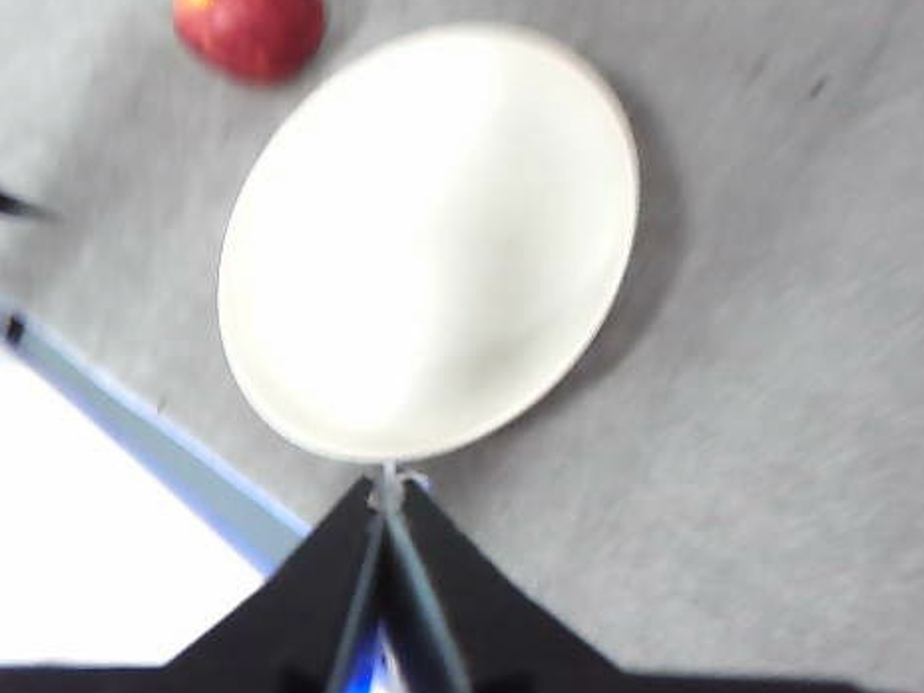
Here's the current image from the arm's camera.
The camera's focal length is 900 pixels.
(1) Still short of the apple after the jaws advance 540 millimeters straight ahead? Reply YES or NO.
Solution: NO.
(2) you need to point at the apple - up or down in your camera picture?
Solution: up
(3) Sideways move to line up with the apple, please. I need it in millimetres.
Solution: left: 73
